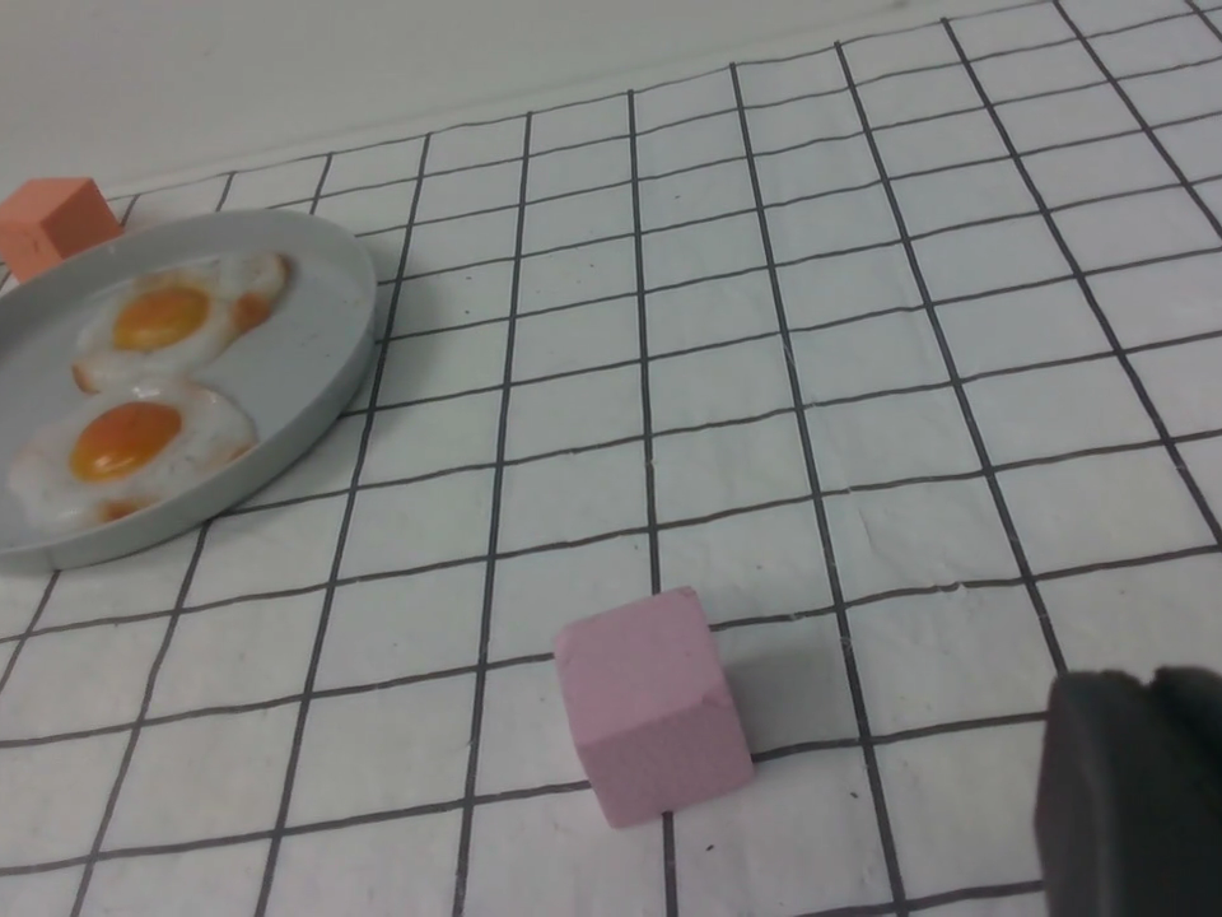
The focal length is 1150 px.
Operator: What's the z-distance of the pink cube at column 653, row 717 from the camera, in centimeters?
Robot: 24.2cm
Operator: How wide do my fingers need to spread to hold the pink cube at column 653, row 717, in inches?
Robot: 1.4in
